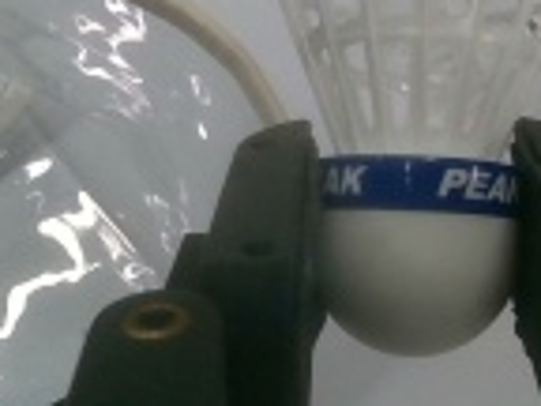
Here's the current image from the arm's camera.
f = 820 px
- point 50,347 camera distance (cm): 35.4
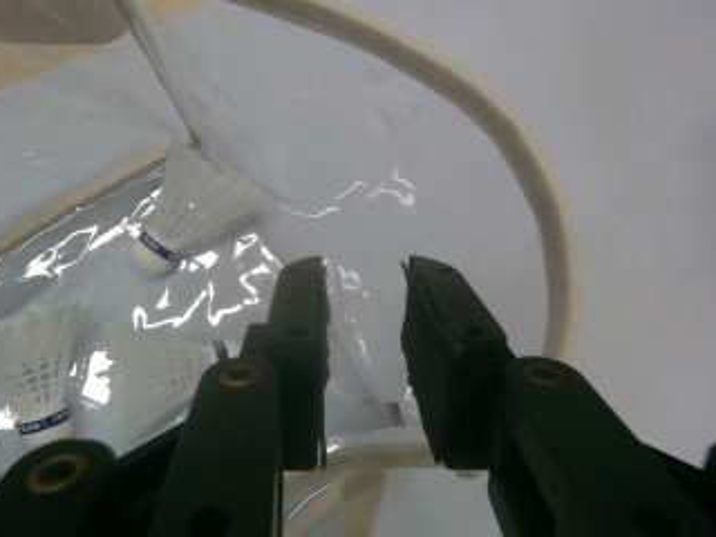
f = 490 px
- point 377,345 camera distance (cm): 32.7
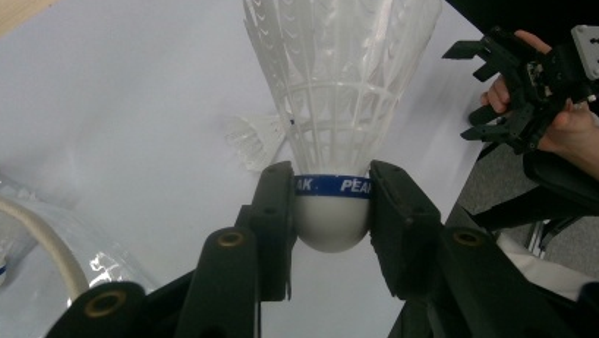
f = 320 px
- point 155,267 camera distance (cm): 30.0
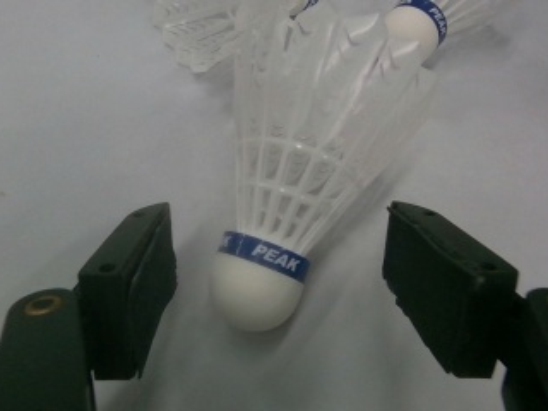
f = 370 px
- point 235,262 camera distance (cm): 9.4
